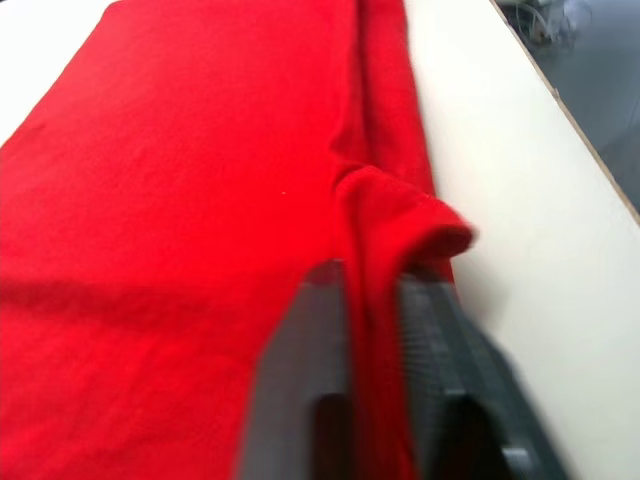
Looking through the camera, the cloth near <375, 299> is about 85 millimetres away.
The point at <263, 228> has a depth from the camera of 128 millimetres.
Given the point at <195, 125> and the point at <451, 327>, the farther one from the lens is the point at <195, 125>.
The camera is separated from the point at <470, 175> by 153 millimetres.
The camera is separated from the point at <200, 179> by 154 millimetres.
Depth comparison of the point at <451, 294> and the point at <421, 123>: the farther is the point at <421, 123>.
